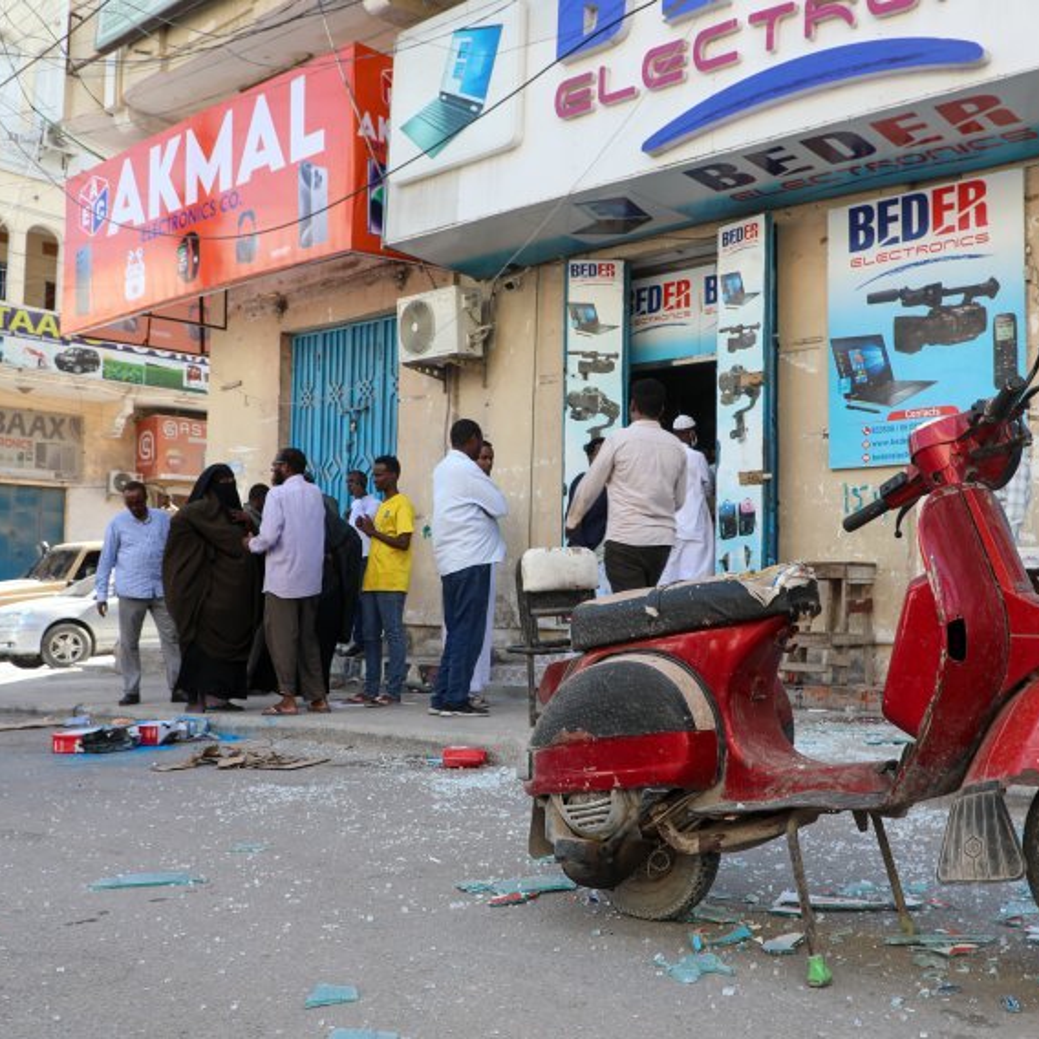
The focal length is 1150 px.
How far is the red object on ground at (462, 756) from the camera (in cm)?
625.4
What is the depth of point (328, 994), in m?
2.703
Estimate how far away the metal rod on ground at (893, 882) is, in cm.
320.0
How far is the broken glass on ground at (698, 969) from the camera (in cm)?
295.5
